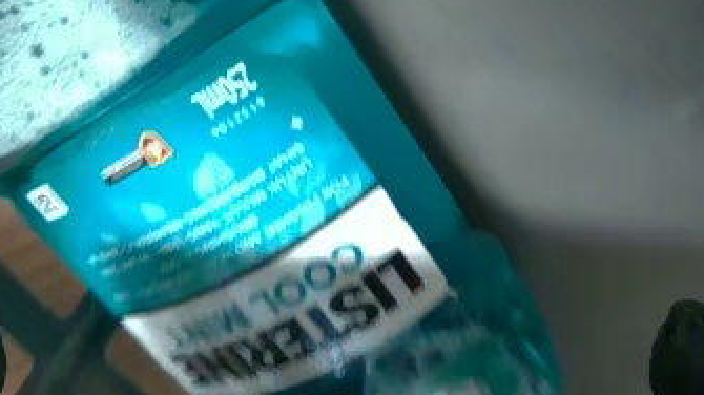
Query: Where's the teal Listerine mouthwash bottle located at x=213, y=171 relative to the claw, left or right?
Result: left
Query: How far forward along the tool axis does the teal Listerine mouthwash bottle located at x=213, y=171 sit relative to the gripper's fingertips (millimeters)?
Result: 25
